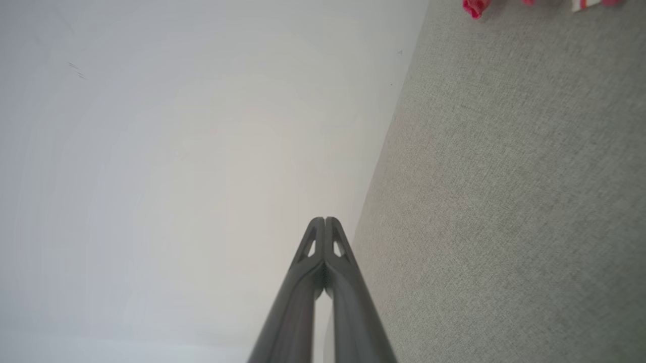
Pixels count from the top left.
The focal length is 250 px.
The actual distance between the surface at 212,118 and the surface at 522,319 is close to 536 millimetres.
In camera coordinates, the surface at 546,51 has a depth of 139 millimetres.
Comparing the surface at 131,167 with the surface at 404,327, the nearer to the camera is the surface at 404,327.
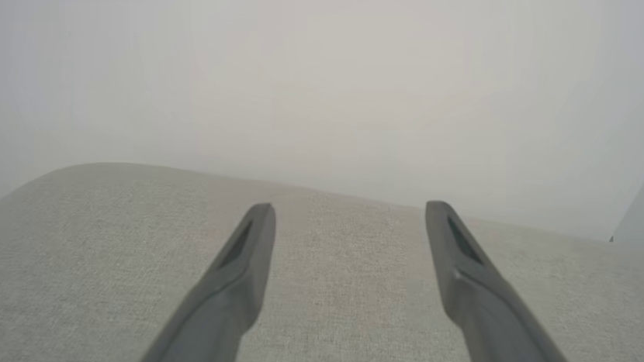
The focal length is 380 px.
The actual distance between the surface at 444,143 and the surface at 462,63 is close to 114 millimetres.
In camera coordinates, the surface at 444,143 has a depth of 521 millimetres.
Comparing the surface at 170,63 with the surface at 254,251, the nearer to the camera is the surface at 254,251.
